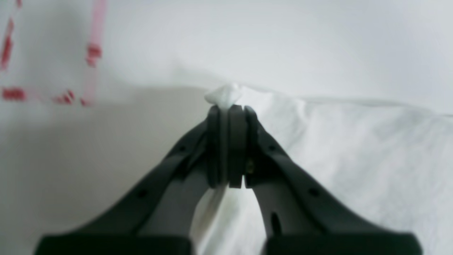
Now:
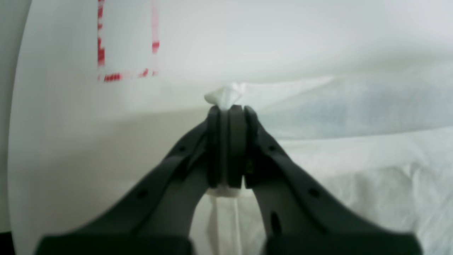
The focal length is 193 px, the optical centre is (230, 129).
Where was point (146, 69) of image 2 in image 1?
[74, 96]
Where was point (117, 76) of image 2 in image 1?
[23, 97]
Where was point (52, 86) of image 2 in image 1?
out of view
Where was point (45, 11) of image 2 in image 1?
out of view
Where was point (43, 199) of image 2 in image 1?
out of view
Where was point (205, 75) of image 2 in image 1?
[165, 126]
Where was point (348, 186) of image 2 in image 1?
out of view
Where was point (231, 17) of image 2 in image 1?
[215, 48]
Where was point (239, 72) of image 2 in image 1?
hidden
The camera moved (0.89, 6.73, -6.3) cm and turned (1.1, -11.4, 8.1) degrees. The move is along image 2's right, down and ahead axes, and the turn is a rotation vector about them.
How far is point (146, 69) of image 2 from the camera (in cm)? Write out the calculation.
Same point in image 1: (74, 96)
Lens distortion: small
Without the rotation = (74, 96) rotated by (-1.1, 11.4, -8.1) degrees = (127, 121)
Shift in y = 121 - 69 = 52 px
Pixels from centre = 121 - 129 = -8 px
Depth = (focal length * move down - pixels from centre * move ahead) / shift = (193 * 6.73 - (-8) * (-6.3)) / 52 = (1298.89 - 50.4) / 52 = 1248.49 / 52 = 24.0 cm
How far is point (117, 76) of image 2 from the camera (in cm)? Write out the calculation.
Same point in image 1: (23, 97)
Lens distortion: small
Without the rotation = (23, 97) rotated by (-1.1, 11.4, -8.1) degrees = (90, 128)
Shift in y = 128 - 76 = 52 px
Pixels from centre = 128 - 129 = -1 px
Depth = (focal length * move down - pixels from centre * move ahead) / shift = (193 * 6.73 - (-1) * (-6.3)) / 52 = (1298.89 - 6.3) / 52 = 1292.59 / 52 = 24.9 cm
